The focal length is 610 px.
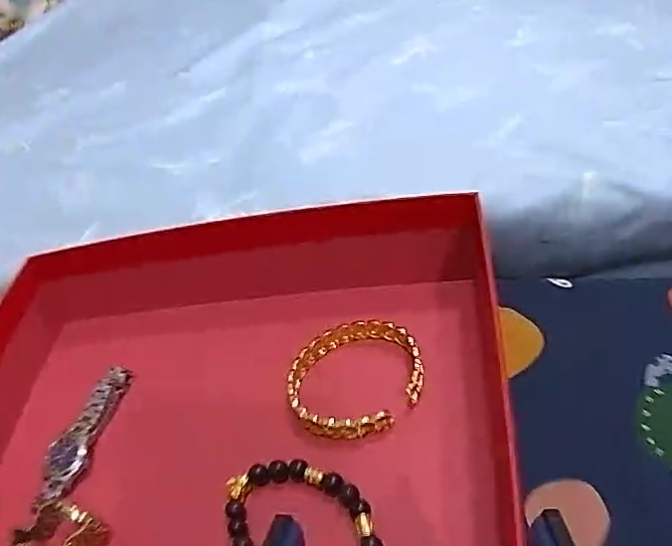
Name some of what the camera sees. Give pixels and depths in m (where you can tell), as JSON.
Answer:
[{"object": "silver watch", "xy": [81, 444], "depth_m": 0.253}, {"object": "dark bead bracelet", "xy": [304, 543]}, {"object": "gold bangle", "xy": [356, 376]}, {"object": "light blue pillow", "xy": [463, 81], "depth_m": 0.400}, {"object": "red tray", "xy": [164, 541], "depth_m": 0.214}]

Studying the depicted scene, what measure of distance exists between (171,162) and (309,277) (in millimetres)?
141

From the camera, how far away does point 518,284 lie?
0.289 meters

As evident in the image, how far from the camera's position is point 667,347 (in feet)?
0.792

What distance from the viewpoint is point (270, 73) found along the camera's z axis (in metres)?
0.465

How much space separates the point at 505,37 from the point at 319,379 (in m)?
0.346

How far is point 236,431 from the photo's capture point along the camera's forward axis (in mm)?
250

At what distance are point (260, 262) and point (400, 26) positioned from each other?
0.317 metres

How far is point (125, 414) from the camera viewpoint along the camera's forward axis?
270 mm

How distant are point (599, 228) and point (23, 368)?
30.4 centimetres

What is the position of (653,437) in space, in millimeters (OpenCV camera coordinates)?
(122, 60, 208)

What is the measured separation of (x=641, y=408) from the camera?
220 millimetres

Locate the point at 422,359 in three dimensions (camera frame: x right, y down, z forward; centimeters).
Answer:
(3.7, 3.7, 26.0)

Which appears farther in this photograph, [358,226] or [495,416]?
[358,226]

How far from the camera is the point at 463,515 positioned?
0.652ft

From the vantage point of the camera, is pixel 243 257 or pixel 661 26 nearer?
pixel 243 257

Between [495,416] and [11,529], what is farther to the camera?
[11,529]

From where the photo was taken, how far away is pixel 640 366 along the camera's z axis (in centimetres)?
23.6
